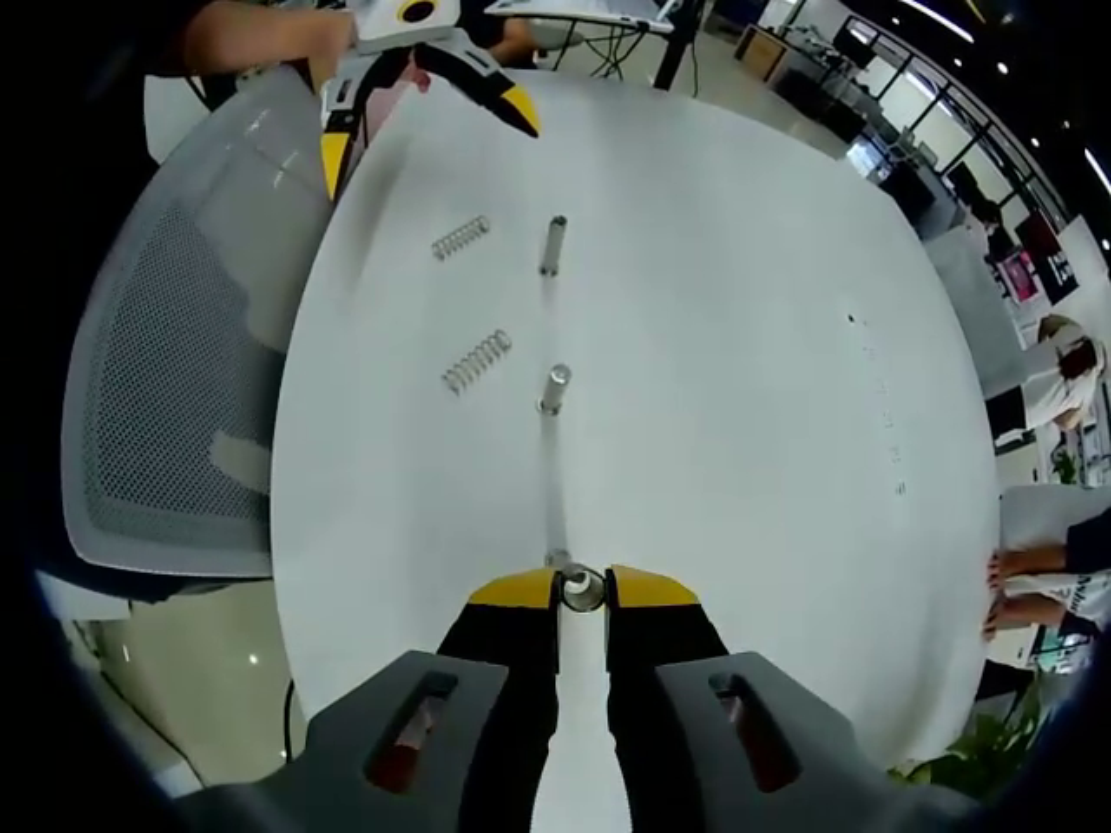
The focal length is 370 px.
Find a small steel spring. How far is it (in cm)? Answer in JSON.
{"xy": [495, 346], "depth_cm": 25.2}
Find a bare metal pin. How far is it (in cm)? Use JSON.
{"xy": [549, 268], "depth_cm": 27.1}
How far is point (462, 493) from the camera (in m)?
0.22
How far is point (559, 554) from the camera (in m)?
0.22
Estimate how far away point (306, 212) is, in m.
0.26
